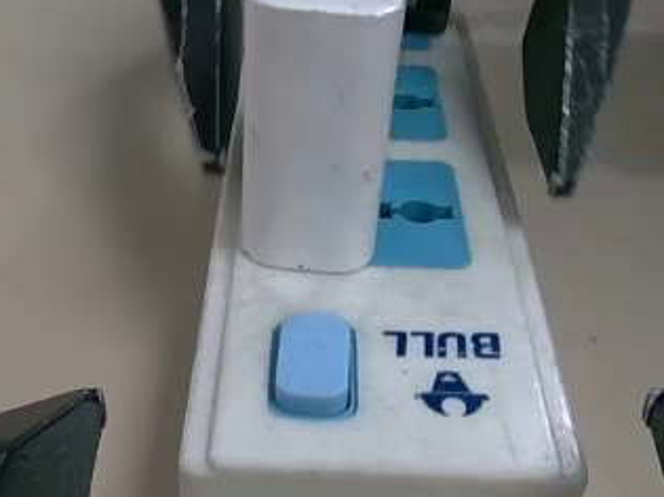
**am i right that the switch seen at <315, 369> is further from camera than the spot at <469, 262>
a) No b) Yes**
a

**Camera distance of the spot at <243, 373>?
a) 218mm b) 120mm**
b

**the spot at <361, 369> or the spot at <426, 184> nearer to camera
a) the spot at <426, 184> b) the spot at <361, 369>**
b

